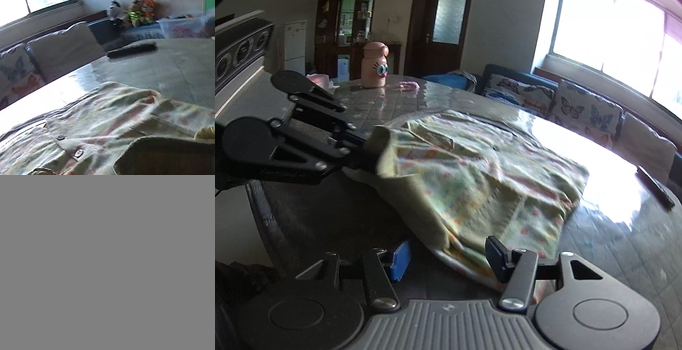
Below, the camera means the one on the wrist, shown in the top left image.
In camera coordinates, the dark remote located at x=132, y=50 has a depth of 0.744m.
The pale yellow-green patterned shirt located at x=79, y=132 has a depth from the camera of 0.354m.
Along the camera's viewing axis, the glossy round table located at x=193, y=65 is 0.480m out.
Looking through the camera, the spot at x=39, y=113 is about 0.487m away.
